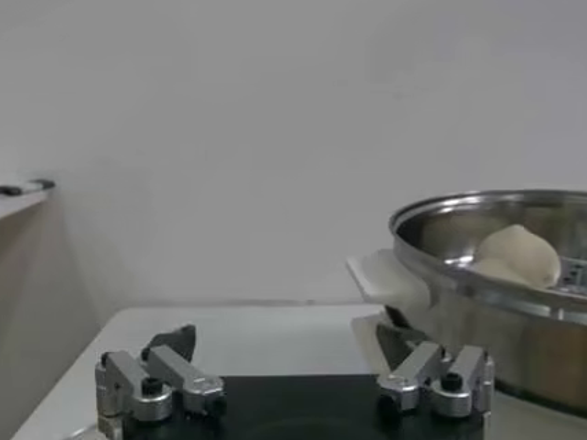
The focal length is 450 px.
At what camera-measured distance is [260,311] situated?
71.6cm

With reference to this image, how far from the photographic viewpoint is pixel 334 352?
598 mm

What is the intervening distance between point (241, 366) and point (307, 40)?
453mm

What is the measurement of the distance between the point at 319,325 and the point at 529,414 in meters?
0.407

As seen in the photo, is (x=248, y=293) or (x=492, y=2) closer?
(x=492, y=2)

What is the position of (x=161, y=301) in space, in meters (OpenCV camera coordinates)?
(-0.223, 0.137, 0.743)

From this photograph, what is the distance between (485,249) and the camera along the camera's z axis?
0.452 metres

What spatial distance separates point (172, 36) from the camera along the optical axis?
25.27 inches

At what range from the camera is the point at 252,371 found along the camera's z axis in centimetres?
55.9

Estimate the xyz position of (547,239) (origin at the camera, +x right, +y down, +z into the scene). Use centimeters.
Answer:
(26.5, 2.1, 48.8)

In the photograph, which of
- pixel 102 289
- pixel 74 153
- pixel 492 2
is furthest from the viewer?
pixel 102 289

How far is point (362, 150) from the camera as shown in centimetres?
68.0

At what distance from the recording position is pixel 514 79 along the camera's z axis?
2.143 ft

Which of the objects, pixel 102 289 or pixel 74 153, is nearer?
pixel 74 153

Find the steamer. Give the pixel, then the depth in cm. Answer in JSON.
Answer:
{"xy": [549, 341], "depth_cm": 25.9}

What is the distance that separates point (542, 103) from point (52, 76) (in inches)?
28.15

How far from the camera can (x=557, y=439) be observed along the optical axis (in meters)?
0.273

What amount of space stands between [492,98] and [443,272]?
1.493ft
